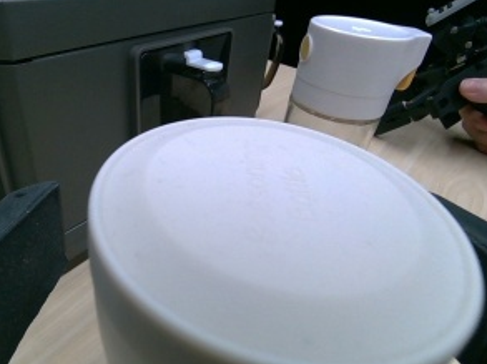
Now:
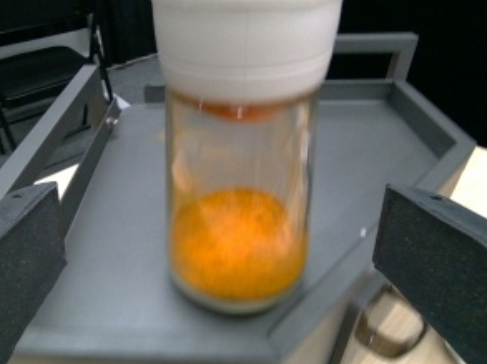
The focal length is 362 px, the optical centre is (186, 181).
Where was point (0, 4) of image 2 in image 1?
out of view
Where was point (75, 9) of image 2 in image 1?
out of view
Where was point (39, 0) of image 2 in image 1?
out of view
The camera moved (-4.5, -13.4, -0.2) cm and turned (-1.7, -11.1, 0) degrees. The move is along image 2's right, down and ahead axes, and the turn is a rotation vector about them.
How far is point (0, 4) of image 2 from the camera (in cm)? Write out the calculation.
Same point in image 1: out of view, so can't triangulate
Depth ≈ 125.4 cm
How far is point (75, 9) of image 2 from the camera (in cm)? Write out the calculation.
Same point in image 1: out of view, so can't triangulate
Depth ≈ 144.1 cm
